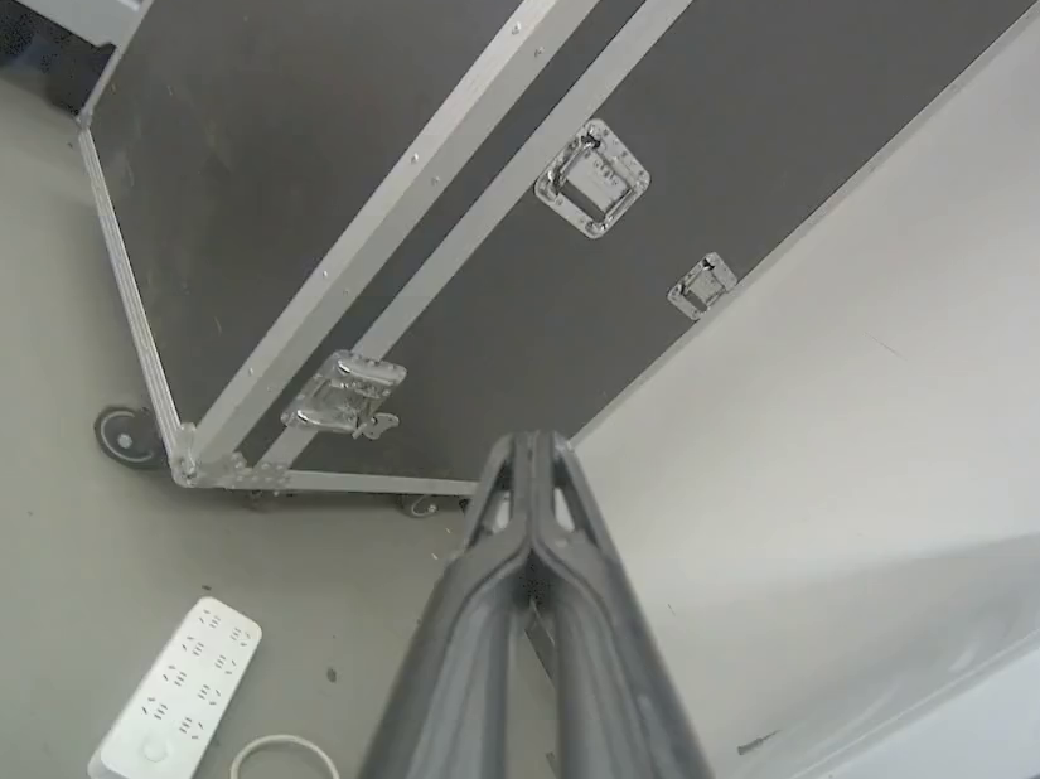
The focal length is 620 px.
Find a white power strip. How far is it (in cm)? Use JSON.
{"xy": [177, 703], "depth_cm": 70.3}
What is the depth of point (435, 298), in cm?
85.1
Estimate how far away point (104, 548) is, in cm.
81.8
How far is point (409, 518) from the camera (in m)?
1.32
